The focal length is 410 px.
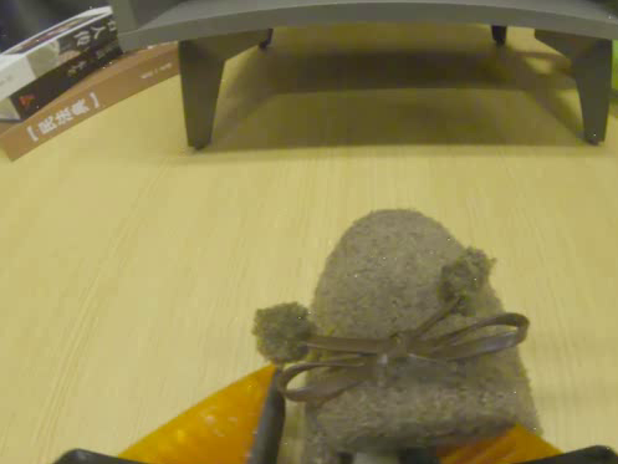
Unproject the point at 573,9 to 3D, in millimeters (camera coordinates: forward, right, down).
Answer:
(197, 182, -177)

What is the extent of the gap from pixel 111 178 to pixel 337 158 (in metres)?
0.20

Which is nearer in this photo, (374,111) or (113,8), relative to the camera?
(113,8)

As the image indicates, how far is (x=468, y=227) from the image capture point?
248 millimetres

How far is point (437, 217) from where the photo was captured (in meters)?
0.26

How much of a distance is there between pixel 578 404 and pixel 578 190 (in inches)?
7.61

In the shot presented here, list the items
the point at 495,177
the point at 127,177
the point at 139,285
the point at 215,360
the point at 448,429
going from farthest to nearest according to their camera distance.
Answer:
the point at 127,177, the point at 495,177, the point at 139,285, the point at 215,360, the point at 448,429

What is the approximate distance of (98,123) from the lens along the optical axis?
1.356 feet

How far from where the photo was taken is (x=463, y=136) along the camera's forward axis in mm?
328

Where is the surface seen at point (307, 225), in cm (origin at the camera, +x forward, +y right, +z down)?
(26.5, -0.1, -0.5)

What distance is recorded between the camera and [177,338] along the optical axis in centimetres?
20.8

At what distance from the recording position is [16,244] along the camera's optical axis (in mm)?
286

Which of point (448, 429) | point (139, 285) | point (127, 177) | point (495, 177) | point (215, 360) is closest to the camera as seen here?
point (448, 429)

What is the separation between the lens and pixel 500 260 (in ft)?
0.74

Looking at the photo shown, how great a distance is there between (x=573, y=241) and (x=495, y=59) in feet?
1.13

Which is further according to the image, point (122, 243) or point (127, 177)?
point (127, 177)

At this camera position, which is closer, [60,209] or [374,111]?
[60,209]

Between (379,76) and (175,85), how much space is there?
0.24 metres

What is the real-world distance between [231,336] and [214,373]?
0.085 feet

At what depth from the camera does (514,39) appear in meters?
0.49

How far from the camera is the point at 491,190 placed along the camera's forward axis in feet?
0.90

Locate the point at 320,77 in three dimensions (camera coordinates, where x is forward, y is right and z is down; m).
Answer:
(0.420, 0.011, -0.195)

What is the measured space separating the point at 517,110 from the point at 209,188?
0.31 m
